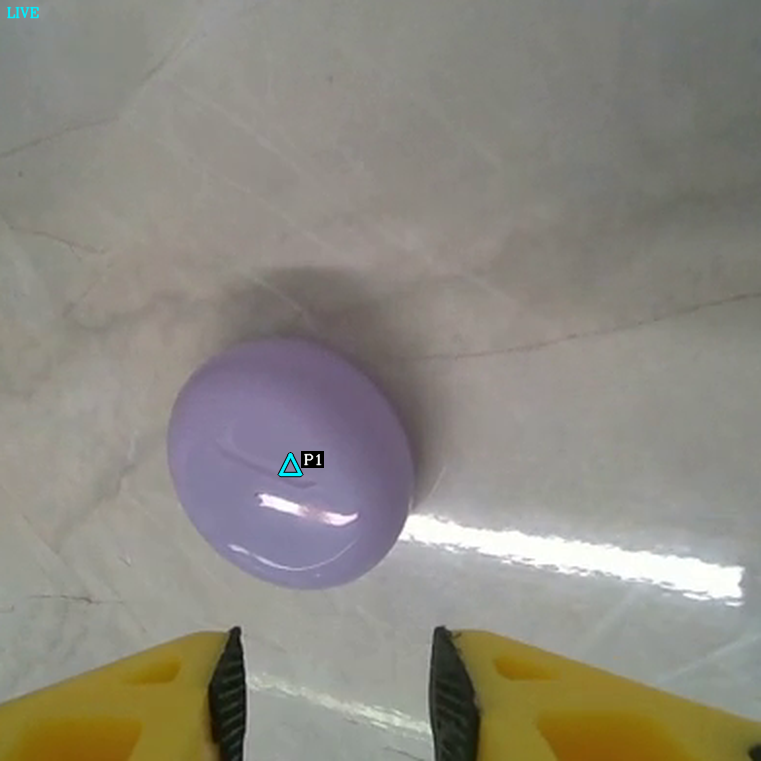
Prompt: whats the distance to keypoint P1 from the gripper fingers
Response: I'd put it at 4 centimetres.

